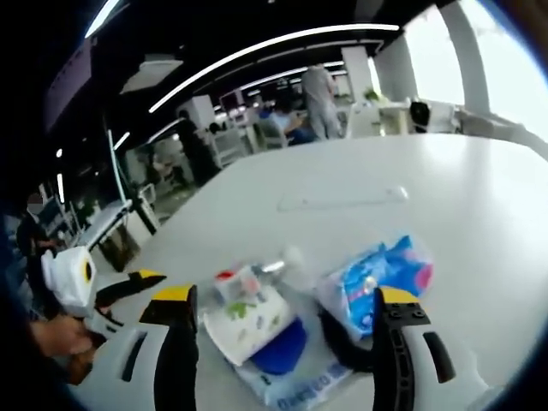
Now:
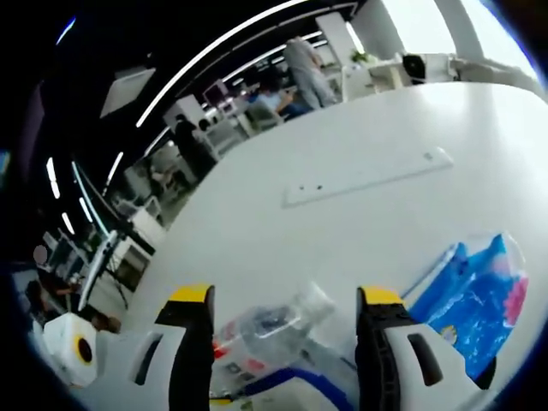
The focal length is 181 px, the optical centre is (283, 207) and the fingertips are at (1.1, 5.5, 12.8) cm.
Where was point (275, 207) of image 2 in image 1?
[269, 210]
